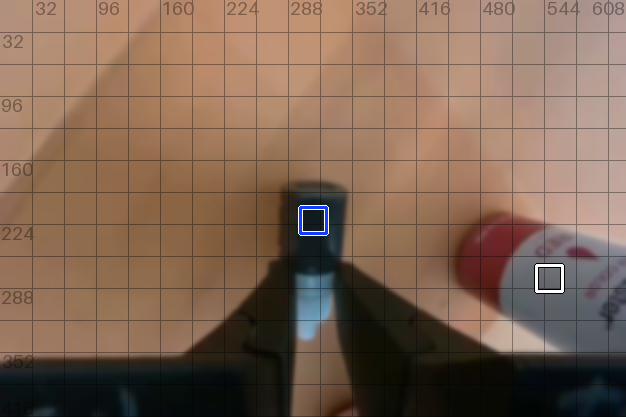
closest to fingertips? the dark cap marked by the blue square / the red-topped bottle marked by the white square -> dark cap
